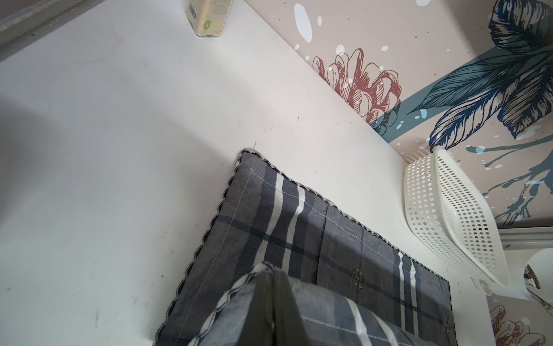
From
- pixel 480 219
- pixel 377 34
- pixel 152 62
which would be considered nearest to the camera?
pixel 152 62

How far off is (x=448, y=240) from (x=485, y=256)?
28.5 centimetres

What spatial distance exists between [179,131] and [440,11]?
0.448 m

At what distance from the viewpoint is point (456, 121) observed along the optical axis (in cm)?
45.9

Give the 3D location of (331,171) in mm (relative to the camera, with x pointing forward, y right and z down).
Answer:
(372, 111, 4)

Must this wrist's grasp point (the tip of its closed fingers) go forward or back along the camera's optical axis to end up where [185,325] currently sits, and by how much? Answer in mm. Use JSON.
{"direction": "forward", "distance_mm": 92}

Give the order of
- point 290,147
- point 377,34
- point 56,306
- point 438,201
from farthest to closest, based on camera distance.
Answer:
1. point 438,201
2. point 377,34
3. point 290,147
4. point 56,306

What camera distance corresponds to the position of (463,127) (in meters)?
0.464

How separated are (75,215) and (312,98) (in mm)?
388

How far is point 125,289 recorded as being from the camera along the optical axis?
172 mm

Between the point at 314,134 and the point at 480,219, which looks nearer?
the point at 314,134

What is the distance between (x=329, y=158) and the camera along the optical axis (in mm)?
380

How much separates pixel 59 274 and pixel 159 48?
0.249 m

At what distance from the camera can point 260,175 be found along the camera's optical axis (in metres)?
0.282

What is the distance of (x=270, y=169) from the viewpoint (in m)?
0.295

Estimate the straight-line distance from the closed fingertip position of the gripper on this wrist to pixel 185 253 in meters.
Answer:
0.148

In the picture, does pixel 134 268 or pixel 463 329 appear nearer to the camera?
pixel 134 268

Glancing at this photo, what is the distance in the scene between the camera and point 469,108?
428mm

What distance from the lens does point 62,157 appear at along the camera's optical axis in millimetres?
175

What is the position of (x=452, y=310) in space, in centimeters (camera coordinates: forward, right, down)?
(46.8, 43.4, 32.1)

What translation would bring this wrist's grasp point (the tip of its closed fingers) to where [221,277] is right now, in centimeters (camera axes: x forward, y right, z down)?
(12.1, -5.8, 6.2)

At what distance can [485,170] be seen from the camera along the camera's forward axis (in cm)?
54.5

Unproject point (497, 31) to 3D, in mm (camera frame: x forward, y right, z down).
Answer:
(320, 372, -214)

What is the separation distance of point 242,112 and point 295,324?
0.895 ft

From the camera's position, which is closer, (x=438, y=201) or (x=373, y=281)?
(x=373, y=281)

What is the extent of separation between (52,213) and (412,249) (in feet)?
1.965

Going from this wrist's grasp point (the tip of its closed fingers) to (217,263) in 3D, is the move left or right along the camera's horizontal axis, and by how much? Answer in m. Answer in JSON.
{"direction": "left", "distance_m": 0.064}
